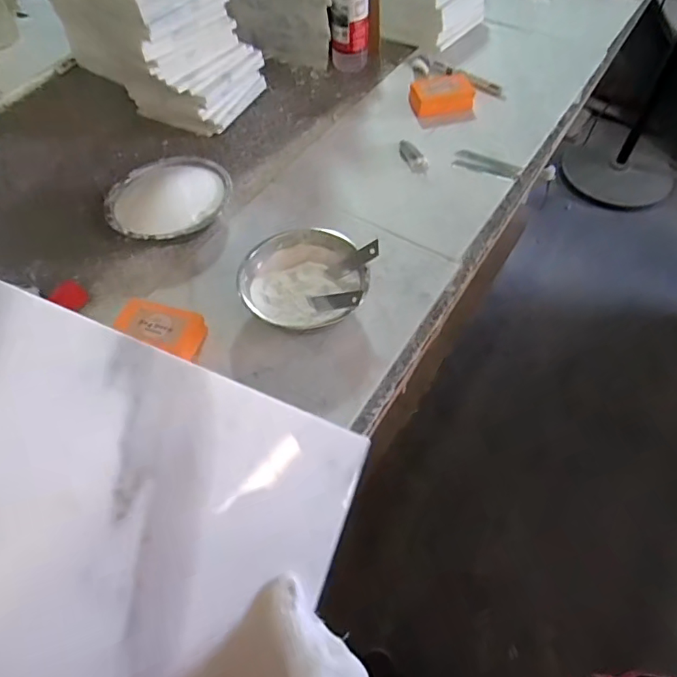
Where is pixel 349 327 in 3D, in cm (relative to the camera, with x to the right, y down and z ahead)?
(1.3, -1.2, 59.5)

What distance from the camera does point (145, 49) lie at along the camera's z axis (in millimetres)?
706

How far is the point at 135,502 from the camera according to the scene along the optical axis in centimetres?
33.0

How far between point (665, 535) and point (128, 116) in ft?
4.940

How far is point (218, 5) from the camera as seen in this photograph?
2.463 feet

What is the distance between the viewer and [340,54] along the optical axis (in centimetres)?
93.5

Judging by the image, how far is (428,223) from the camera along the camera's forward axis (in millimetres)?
701

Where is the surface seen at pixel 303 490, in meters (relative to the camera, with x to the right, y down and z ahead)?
(-0.026, 0.114, 0.382)

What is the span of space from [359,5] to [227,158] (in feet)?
1.144

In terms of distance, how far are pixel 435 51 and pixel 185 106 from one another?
46.6 cm

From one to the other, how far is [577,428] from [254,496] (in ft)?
4.123

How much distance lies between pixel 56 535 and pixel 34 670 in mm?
77

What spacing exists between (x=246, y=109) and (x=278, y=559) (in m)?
0.748

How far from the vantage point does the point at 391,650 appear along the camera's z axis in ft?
3.749

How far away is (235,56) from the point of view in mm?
810

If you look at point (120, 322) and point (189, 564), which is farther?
point (120, 322)

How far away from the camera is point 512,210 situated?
0.722 meters

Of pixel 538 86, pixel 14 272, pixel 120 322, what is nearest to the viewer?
pixel 120 322

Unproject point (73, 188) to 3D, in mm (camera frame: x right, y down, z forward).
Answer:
(-393, -223, 754)

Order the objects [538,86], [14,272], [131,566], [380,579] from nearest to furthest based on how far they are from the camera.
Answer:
1. [131,566]
2. [14,272]
3. [538,86]
4. [380,579]

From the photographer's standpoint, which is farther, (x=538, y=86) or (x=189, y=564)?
(x=538, y=86)

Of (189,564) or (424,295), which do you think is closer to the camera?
(189,564)

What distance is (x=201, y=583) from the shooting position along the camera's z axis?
34.4cm
